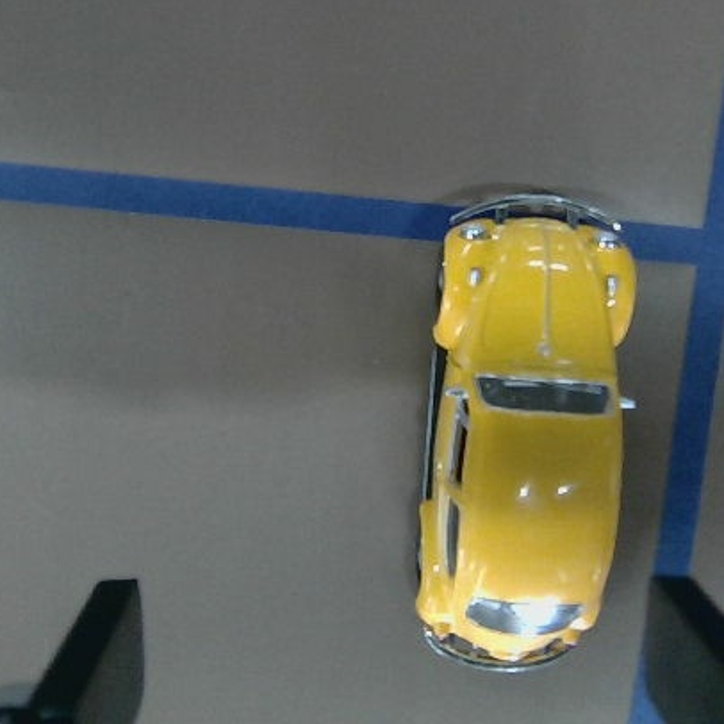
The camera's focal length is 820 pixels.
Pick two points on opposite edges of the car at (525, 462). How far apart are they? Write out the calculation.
Real span ≈ 12.9 cm
Endpoints: (508, 671), (547, 195)
Span in the image = √((547 − 508)² + (671 − 195)²) = 478 px
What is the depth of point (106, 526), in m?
0.233
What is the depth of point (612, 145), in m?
0.220
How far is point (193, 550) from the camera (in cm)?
23.4
